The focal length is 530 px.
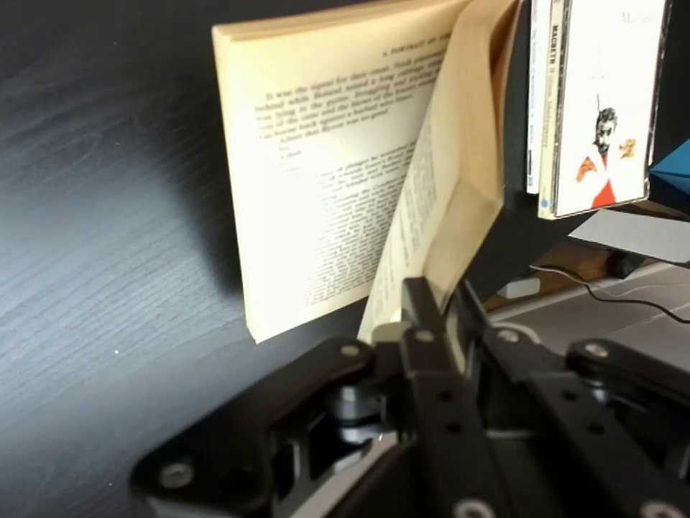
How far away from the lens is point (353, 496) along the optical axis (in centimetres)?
8.3

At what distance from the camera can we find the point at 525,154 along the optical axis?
40.9 centimetres

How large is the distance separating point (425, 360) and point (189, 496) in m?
0.056

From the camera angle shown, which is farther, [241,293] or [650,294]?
[650,294]

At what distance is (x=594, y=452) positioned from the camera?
82 millimetres

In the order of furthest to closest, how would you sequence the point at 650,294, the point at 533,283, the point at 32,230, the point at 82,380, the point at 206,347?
the point at 650,294
the point at 533,283
the point at 206,347
the point at 82,380
the point at 32,230

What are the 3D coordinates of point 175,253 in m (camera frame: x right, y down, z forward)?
(-0.096, -0.003, 0.296)

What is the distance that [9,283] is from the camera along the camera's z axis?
0.260m

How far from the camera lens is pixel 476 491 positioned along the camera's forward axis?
7.2 cm

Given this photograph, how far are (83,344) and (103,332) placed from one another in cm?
1.1

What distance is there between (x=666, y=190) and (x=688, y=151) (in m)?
0.074

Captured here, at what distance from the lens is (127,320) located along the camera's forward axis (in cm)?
29.3

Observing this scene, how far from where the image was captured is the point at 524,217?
0.426 metres

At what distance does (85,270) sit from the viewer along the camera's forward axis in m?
0.275

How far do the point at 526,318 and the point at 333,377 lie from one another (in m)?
1.024

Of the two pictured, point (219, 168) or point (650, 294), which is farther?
point (650, 294)

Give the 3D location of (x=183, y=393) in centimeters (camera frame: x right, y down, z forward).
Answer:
(-9.9, 8.2, 32.2)

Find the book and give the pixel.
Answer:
(333, 194)

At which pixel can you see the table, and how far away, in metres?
[54, 180], 0.257 metres
